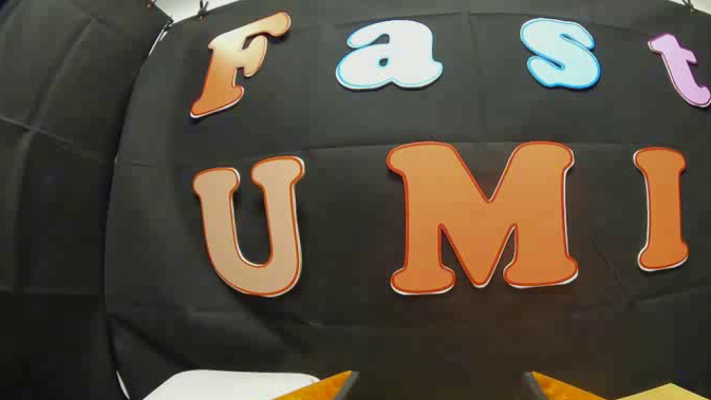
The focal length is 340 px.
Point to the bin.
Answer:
[216,395]

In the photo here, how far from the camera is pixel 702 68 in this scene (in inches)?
20.55

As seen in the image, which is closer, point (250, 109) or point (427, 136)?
point (427, 136)

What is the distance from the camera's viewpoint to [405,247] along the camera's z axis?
0.65m

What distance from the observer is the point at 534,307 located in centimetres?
58.0

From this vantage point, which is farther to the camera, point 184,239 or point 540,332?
point 184,239

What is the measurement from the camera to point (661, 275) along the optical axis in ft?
1.69

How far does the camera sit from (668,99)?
0.55 metres

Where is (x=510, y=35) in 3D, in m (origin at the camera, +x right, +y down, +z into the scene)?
(0.354, -0.473, 0.678)

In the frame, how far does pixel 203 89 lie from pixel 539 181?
3.104 feet

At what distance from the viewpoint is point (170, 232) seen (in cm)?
79.7

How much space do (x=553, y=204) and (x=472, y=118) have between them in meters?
0.26

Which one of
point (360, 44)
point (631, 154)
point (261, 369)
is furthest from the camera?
point (360, 44)

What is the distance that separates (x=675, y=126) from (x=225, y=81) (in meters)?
1.23

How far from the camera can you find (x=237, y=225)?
758mm

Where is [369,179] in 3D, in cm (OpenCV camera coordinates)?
(2.7, -4.6, 68.4)

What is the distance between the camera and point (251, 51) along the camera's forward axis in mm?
889

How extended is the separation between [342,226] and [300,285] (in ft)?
0.56
